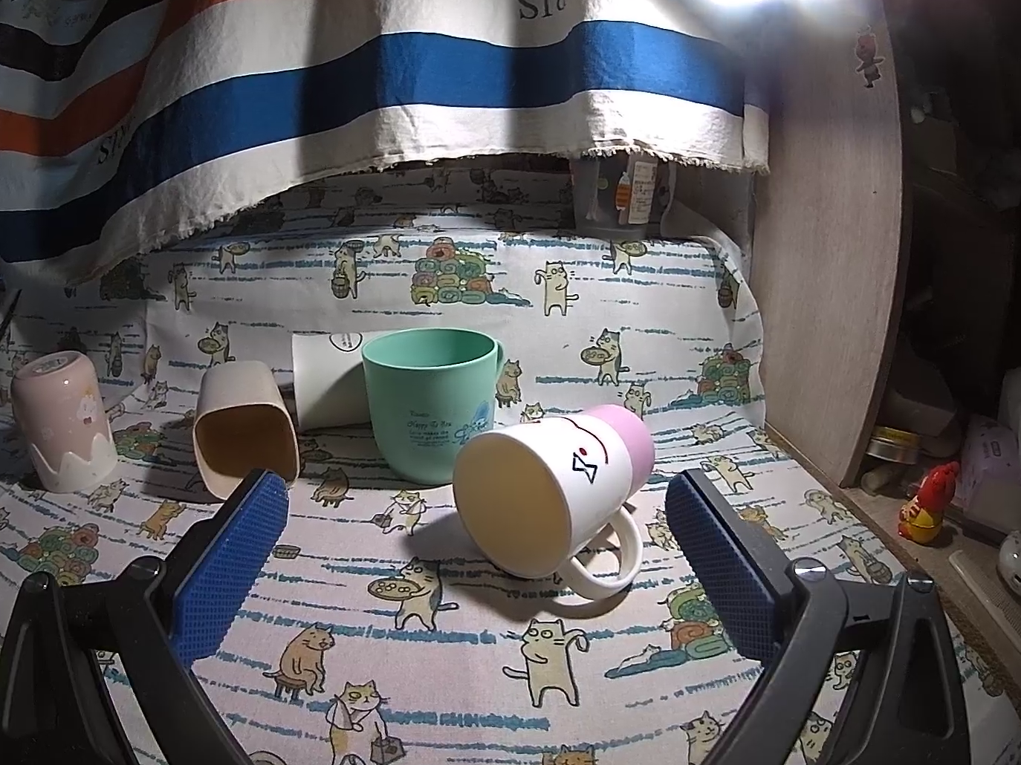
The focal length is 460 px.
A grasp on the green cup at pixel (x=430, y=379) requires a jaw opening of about 81 mm.
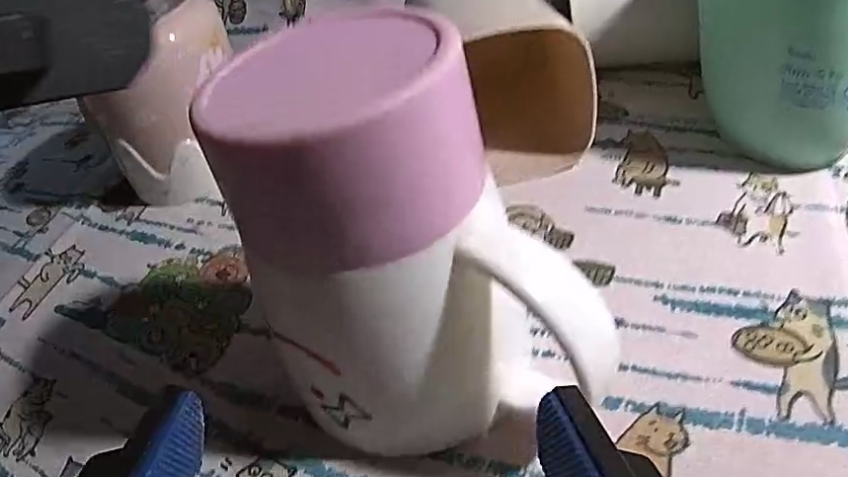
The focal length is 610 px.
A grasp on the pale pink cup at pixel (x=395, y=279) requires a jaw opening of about 63 mm.
